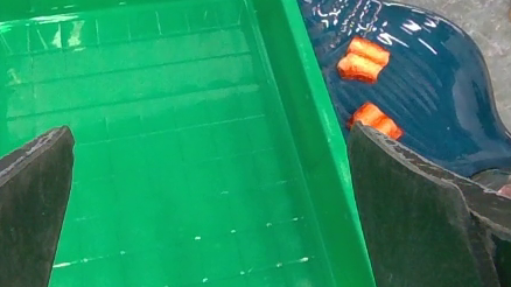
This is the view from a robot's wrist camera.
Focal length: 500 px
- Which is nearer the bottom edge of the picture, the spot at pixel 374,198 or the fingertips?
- the spot at pixel 374,198
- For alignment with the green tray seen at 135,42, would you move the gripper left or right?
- left
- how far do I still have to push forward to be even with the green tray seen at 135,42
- 0.201 meters
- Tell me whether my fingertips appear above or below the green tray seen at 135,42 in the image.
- below
